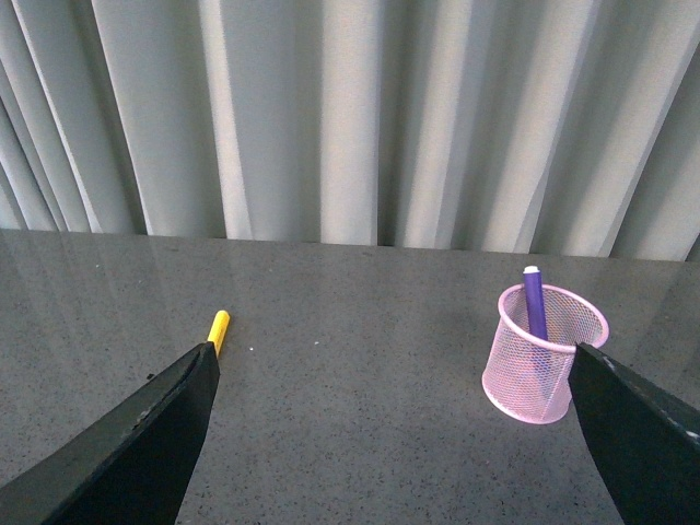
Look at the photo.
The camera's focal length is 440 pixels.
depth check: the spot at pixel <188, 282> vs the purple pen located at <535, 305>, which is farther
the spot at pixel <188, 282>

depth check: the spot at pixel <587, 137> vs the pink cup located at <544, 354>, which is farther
the spot at pixel <587, 137>

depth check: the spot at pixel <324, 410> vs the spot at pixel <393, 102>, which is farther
the spot at pixel <393, 102>

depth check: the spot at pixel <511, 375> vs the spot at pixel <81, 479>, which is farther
the spot at pixel <511, 375>

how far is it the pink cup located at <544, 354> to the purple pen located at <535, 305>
6.1 cm

